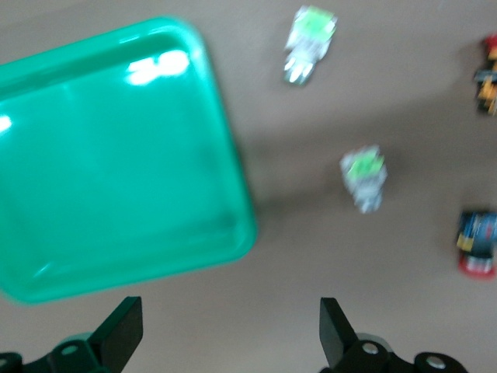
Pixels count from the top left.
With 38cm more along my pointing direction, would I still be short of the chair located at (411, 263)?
Not in view

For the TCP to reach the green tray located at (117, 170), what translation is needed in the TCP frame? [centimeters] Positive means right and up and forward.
[-14.7, +6.8, +19.6]

